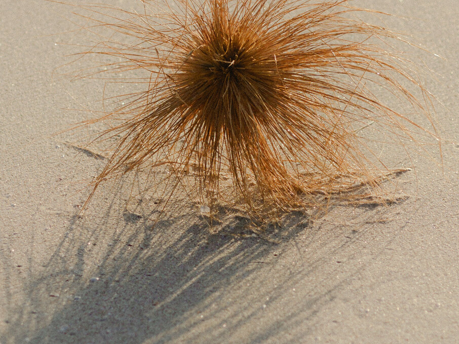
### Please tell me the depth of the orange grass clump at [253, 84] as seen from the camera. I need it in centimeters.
85.5

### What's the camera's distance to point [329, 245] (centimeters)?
89.5

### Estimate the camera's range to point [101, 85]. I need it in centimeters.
107.0

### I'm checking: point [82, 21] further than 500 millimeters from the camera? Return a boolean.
True

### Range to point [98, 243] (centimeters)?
90.0

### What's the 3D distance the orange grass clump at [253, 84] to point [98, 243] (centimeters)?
15.3

